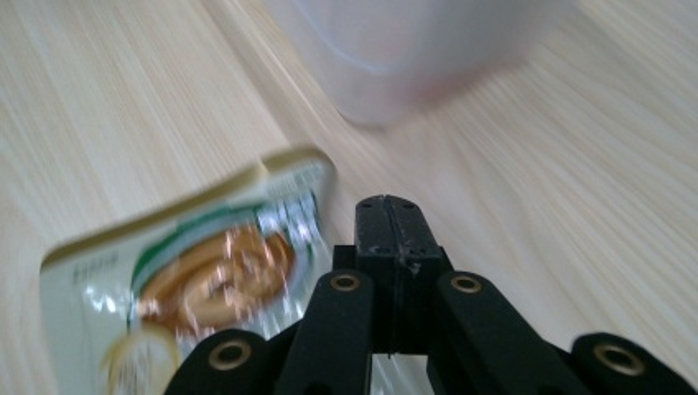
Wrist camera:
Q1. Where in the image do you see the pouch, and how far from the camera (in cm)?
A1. 190,278, 15 cm

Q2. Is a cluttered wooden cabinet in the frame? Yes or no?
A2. no

